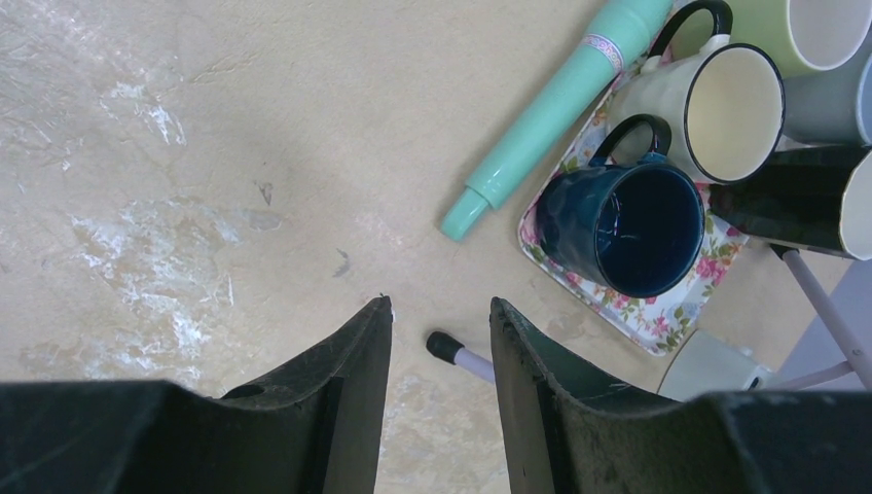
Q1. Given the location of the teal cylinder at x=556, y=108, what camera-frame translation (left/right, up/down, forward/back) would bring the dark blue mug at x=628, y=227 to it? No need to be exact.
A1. 7 cm left; 8 cm up; 4 cm back

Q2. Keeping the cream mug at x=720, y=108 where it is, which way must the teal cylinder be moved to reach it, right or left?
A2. right

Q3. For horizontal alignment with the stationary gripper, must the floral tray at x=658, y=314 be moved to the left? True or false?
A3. true

